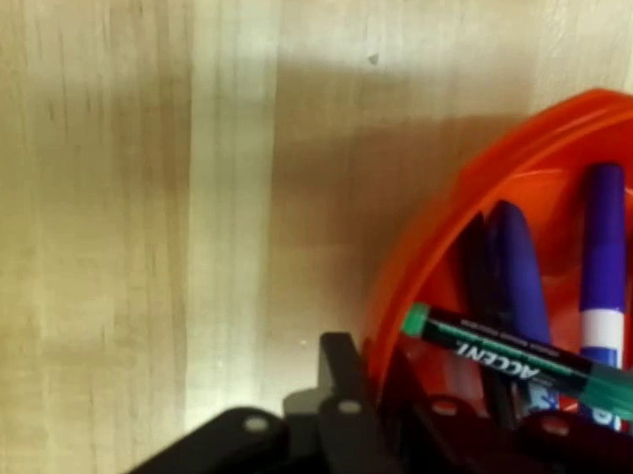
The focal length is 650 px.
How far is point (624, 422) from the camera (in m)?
0.157
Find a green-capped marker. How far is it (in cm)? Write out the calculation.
Pixel: (501, 356)
Opposite edges: (604, 411), (619, 368)
Size in the image = sqrt((619 - 604)^2 + (411 - 368)^2) = 46 px
Actual size ≈ 1.1 cm
Depth = focal length * actual size / size in the image = 650 * 1.1 / 46 = 15.5 cm
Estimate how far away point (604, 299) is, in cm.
16.9
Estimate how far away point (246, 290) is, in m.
0.226
